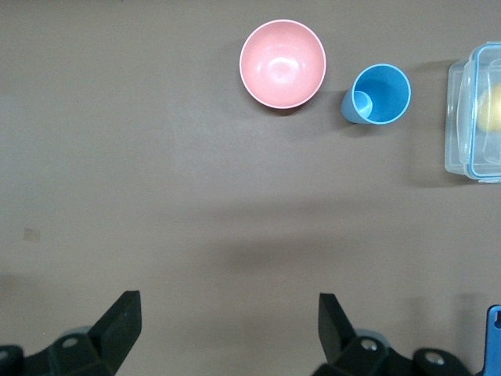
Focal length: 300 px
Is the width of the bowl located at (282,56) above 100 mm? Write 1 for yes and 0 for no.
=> 1
